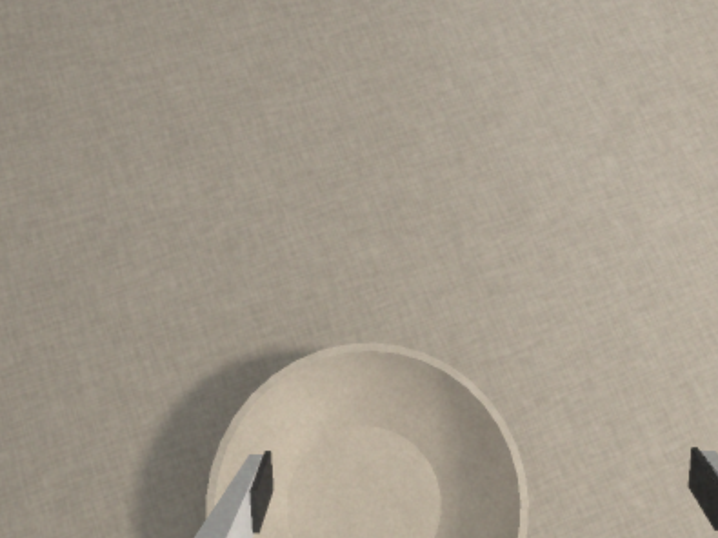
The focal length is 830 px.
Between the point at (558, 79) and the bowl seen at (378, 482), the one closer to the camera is the bowl seen at (378, 482).
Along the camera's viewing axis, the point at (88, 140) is 36.8 cm out.
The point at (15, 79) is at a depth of 37.5 cm.
